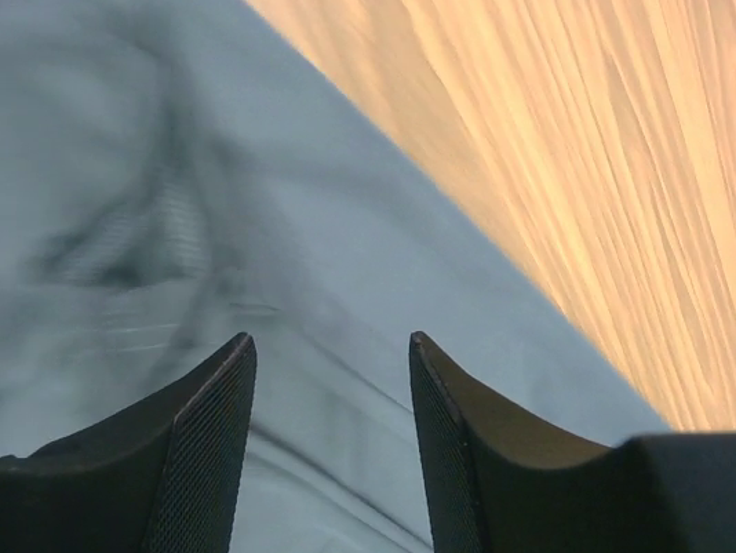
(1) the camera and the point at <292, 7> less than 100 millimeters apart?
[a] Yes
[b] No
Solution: b
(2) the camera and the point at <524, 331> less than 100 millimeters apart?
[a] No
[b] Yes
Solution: a
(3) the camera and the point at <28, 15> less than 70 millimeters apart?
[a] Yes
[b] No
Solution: b
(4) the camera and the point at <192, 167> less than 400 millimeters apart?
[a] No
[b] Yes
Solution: b
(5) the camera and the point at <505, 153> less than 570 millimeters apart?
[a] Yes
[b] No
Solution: a
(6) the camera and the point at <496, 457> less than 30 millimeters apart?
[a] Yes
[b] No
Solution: b
